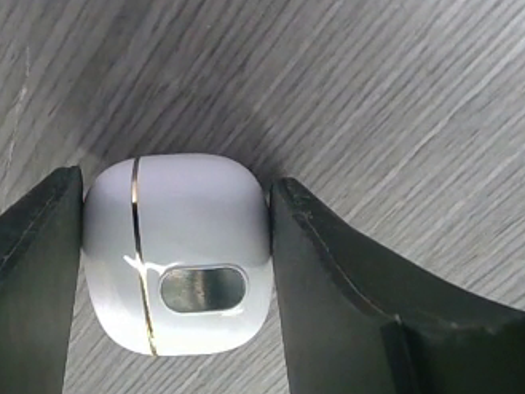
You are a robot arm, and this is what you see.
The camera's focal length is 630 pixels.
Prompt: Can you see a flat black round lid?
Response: No.

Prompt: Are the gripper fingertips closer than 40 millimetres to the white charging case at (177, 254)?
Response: Yes.

